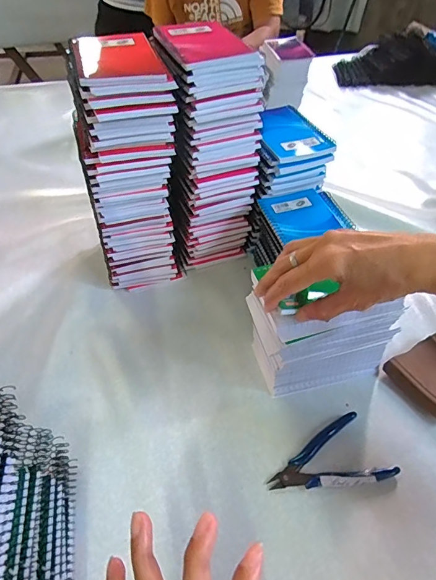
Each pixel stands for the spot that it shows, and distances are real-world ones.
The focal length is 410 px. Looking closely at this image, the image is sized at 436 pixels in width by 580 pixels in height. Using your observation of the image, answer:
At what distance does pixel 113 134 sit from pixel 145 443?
0.322 meters

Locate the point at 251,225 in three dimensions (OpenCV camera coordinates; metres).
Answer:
(0.048, -0.094, 0.588)

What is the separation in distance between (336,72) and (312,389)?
3.294ft

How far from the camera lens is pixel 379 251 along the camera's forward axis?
0.298 metres

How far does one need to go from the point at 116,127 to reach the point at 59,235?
0.305 meters

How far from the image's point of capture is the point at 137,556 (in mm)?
222

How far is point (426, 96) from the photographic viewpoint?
104.3 cm

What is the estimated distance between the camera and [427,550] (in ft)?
1.162

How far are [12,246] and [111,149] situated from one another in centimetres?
32.2

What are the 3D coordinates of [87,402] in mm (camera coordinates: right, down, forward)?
(-147, 126, 456)

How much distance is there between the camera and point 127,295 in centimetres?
57.0

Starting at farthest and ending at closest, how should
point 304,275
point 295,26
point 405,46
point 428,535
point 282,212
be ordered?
point 295,26
point 405,46
point 282,212
point 428,535
point 304,275

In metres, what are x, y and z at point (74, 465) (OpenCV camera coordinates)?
(-0.142, 0.174, 0.402)

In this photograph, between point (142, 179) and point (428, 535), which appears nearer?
point (428, 535)

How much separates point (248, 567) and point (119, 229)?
40.6 centimetres

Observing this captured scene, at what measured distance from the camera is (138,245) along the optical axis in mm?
542

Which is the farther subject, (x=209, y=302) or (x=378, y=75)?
(x=378, y=75)

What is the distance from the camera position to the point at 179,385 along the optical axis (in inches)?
18.68

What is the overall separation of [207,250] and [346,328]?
10.14 inches

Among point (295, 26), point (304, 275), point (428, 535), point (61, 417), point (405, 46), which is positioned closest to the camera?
point (304, 275)

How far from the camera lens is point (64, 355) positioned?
500 millimetres

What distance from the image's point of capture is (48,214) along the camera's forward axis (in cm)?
69.9
